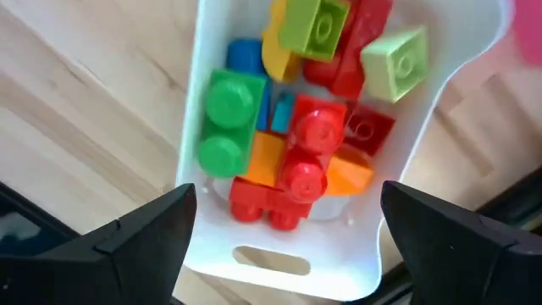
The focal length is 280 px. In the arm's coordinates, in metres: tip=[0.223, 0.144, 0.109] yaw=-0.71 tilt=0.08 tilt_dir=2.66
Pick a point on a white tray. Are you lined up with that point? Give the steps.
White tray: pixel (222, 254)
Spot straight below the gripper: (295, 143)
Offset right in the picture ≈ -0.046 m
Offset up in the picture ≈ -0.077 m
Picture right, in the arm's axes = (cos(yaw), sin(yaw)) = (cos(-0.71), sin(-0.71)) = (0.758, -0.652)
Picture up, in the arm's axes = (-sin(yaw), cos(yaw)) = (0.652, 0.758)
Move = offset right × picture right + offset up × picture up = -0.046 × (0.758, -0.652) + (-0.077) × (0.652, 0.758) = (-0.085, -0.028) m
Target = tip + move = (0.223, 0.144) + (-0.085, -0.028) = (0.138, 0.116) m
Length of the move = √((-0.085)² + (-0.028)²) = 0.089 m
Lined up (within 0.02 m)? 0.089 ≥ 0.02, so no
